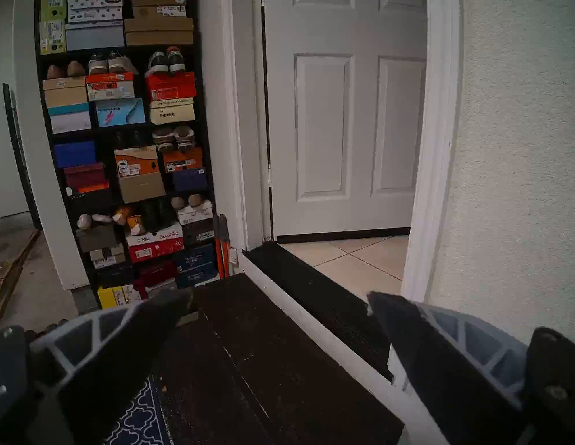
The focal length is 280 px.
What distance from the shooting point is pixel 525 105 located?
333 millimetres

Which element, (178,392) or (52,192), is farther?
(52,192)

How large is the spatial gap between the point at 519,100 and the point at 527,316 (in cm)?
32.4

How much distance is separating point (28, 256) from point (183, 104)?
101.98 inches

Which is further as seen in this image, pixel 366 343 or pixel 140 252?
pixel 140 252

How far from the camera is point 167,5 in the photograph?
1.07 metres

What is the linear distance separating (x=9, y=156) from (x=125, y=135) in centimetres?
282.0

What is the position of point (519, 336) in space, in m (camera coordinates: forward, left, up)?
(0.396, -0.378, -0.184)

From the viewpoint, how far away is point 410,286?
559 mm

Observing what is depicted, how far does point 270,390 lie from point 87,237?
3.529 feet

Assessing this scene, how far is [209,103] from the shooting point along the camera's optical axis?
1293mm

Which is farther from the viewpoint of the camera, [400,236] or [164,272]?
[164,272]

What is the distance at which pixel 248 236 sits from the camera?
128.4 centimetres

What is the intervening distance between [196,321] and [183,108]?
1024mm

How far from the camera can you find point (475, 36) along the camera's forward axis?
0.36 meters

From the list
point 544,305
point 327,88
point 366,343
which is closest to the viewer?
point 544,305

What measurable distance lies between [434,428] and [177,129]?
1460 mm

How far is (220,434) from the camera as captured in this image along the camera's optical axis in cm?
79.6

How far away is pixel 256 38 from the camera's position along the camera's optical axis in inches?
40.74

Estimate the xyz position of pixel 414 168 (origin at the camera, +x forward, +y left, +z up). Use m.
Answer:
(1.258, -0.583, 0.245)

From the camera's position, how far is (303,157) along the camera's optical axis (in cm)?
119.5

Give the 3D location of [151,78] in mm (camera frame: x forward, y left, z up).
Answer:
(1148, 600, 639)

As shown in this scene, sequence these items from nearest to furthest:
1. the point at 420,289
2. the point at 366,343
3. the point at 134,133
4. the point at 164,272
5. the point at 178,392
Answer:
the point at 420,289
the point at 366,343
the point at 178,392
the point at 134,133
the point at 164,272
